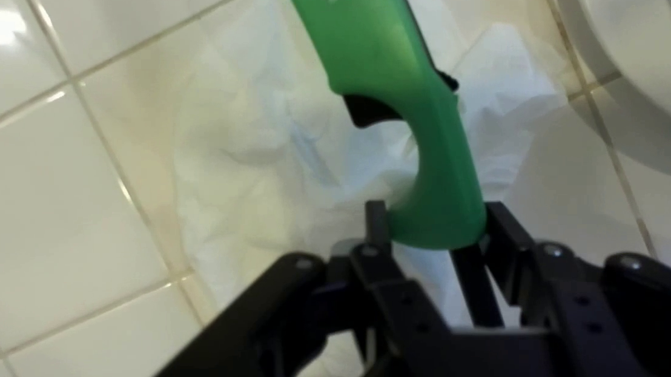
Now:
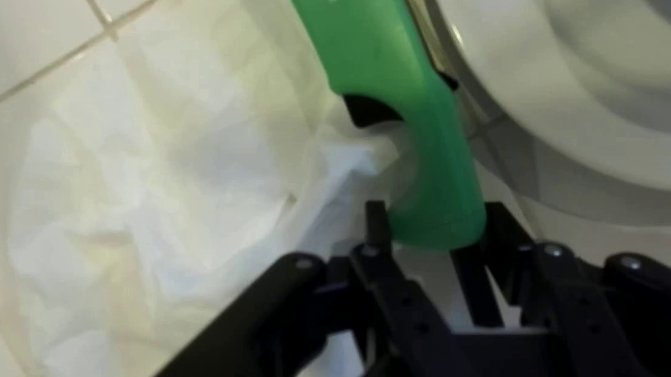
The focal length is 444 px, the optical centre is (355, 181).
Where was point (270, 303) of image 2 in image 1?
on the gripper
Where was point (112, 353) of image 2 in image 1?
[247, 256]
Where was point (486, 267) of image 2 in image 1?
on the gripper
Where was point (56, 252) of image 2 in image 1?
[210, 164]
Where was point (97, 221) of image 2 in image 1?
[246, 142]
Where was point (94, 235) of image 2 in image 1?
[242, 153]
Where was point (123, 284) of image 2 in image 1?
[263, 198]
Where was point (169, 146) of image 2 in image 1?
[311, 83]
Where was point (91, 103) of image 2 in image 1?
[247, 40]
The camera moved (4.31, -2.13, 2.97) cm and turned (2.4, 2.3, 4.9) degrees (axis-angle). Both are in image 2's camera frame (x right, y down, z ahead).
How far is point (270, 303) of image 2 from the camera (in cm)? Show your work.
Same point in image 1: it moves with the camera, so can't triangulate
Estimated depth ≈ 10.3 cm
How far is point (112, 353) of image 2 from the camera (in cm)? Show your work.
Same point in image 1: (247, 256)
Lens distortion: small
Corrected for the turn = (247, 256) rotated by (-2.4, -2.3, -4.9) degrees = (235, 286)
Shift in x = 235 - 112 = 123 px
Pixels from centre = 235 - 355 = -120 px
Depth = (focal length · move right - pixels from centre · move ahead) / shift = (444 · 4.31 - (-120) · 2.97) / 123 = (1913.64 - (-356.4)) / 123 = 2270.04 / 123 = 18.5 cm
